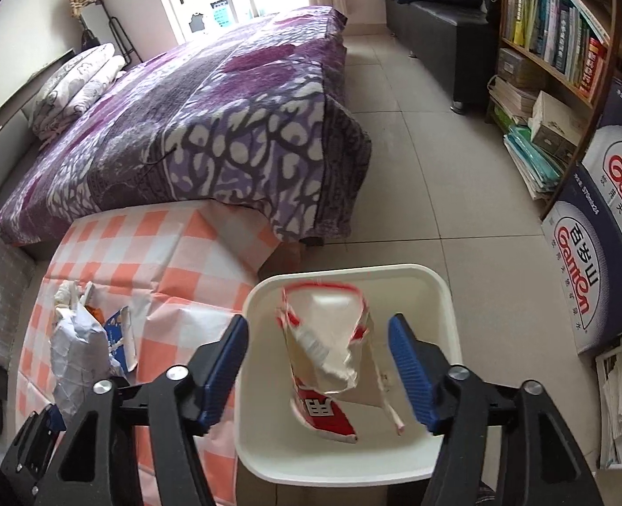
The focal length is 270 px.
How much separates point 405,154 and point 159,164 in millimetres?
674

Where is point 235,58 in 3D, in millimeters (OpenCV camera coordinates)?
(-201, -503, 558)

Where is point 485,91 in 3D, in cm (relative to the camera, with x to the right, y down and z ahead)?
(61.8, -58.1, 69.8)

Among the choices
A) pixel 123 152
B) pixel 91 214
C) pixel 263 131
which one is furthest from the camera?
pixel 91 214

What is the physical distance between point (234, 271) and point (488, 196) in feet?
2.21

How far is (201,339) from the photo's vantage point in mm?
283

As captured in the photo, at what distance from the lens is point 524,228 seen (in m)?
0.55

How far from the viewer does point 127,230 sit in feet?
1.35

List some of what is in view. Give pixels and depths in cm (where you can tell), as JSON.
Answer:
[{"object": "white bin", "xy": [446, 317], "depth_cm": 24.7}, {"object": "dark bench", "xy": [448, 52], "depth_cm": 67.3}, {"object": "table", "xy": [161, 247], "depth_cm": 37.2}, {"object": "bookshelf", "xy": [554, 39]}, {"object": "bed", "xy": [214, 119], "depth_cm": 37.8}]

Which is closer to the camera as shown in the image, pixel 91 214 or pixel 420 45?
pixel 91 214

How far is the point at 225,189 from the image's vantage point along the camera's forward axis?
426mm

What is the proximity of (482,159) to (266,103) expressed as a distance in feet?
2.29

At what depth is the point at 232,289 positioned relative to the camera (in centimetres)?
34.1

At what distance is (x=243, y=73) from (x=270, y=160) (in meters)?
0.27

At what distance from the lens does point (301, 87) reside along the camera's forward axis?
15.08 inches

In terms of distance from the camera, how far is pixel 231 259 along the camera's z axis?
376mm

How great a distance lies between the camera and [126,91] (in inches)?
33.06

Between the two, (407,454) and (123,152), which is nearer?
(407,454)
